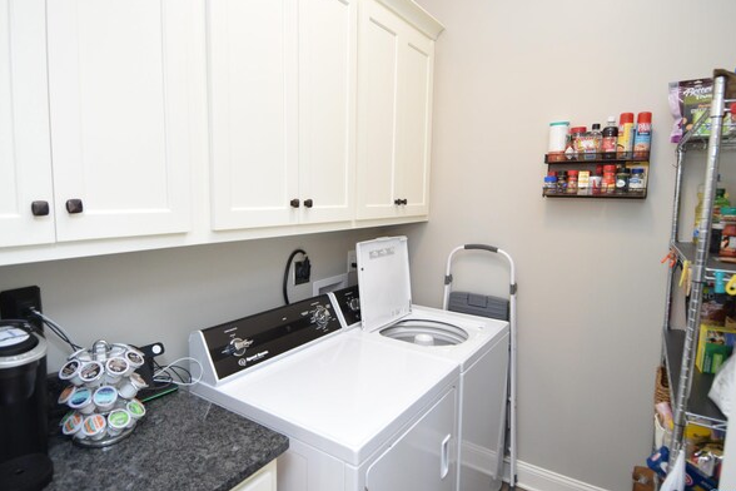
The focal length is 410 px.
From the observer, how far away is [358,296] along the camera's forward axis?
1.96 m

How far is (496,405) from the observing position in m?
1.99

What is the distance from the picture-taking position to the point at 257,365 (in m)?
1.40

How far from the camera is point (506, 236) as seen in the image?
2.18 meters

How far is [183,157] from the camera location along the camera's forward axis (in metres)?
1.05

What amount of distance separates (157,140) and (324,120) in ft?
2.14

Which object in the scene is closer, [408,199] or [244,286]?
[244,286]

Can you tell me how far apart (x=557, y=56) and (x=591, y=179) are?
0.62 m

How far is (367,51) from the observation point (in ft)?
5.51

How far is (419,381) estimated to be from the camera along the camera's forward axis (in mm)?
1365

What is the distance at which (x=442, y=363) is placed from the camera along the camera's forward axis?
59.5 inches

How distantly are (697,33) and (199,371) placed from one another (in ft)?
7.50

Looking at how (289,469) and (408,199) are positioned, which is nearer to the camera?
(289,469)

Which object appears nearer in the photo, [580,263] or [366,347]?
[366,347]

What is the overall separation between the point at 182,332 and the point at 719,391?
1.65m

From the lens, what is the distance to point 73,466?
906mm

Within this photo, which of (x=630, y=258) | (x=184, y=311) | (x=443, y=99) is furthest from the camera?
(x=443, y=99)

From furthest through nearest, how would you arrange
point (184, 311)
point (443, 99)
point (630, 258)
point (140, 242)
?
1. point (443, 99)
2. point (630, 258)
3. point (184, 311)
4. point (140, 242)

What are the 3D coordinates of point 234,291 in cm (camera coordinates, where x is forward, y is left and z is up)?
(163, 53, -18)

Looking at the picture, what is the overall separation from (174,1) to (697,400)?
70.0 inches

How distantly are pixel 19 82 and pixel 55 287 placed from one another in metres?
0.59

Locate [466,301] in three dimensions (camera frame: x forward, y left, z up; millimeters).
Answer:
(2270, -534, -303)

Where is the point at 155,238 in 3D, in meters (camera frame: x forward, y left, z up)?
(1.03, 0.54, 0.02)
